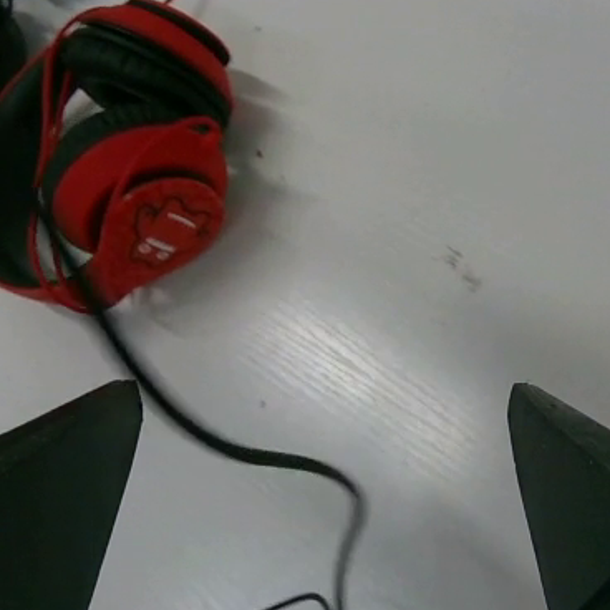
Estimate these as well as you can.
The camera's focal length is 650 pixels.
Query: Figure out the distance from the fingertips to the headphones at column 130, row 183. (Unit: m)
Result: 0.182 m
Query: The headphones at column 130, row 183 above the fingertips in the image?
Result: yes
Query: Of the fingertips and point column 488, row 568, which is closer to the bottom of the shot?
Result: point column 488, row 568
